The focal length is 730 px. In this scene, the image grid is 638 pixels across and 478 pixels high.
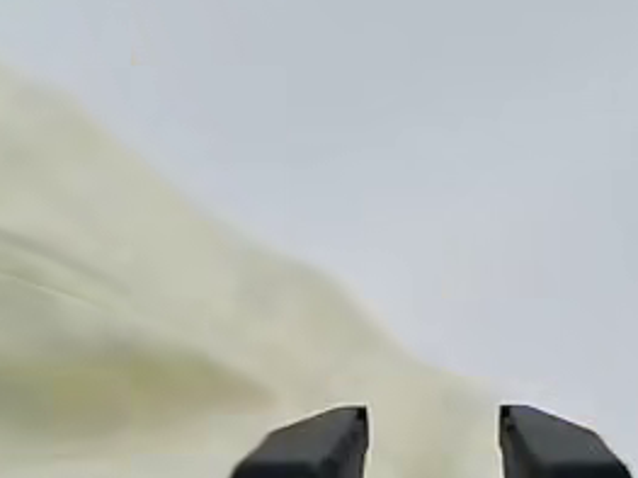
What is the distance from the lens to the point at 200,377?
14.1 cm

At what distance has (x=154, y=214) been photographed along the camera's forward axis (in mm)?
175

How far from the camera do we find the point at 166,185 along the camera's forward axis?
0.591 ft

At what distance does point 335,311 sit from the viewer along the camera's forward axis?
14.7cm

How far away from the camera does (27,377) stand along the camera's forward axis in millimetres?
148

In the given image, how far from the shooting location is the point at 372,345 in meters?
0.140

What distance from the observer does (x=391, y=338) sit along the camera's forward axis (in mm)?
140

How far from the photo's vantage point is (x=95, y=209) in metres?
0.182
